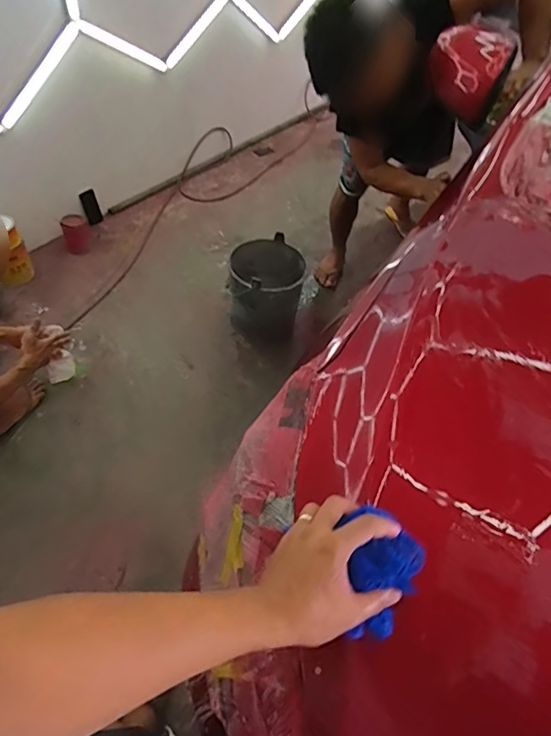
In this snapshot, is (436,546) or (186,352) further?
(186,352)

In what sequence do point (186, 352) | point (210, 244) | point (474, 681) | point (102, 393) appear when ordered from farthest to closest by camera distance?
point (210, 244)
point (186, 352)
point (102, 393)
point (474, 681)

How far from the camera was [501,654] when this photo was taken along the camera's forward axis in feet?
1.577

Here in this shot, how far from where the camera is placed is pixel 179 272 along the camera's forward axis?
2.191 metres

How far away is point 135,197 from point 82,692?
2463 millimetres

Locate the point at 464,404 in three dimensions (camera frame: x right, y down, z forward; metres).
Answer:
(0.241, 0.047, 0.614)

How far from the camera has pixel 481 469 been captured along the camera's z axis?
1.886 feet

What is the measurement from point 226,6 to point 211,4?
114mm

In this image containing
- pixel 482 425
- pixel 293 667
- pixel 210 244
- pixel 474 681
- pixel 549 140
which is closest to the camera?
pixel 474 681

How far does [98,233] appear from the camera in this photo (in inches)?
89.37

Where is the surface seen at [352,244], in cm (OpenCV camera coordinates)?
(42.5, -68.0, 264.7)

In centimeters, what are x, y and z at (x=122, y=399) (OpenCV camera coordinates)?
(-54.7, 11.3, 171.8)

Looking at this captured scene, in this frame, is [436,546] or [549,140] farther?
[549,140]

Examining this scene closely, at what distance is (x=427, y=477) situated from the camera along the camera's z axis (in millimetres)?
579

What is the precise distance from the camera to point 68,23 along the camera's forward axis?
5.914 feet

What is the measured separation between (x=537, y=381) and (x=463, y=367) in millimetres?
98

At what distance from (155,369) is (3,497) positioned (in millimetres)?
668

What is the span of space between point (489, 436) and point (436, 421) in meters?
0.064

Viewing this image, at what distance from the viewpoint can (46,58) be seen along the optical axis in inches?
71.62

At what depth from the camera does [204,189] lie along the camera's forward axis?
267.7 centimetres

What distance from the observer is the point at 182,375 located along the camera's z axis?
185.6cm

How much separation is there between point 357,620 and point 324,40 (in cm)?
122.5

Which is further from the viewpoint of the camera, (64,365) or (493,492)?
(64,365)
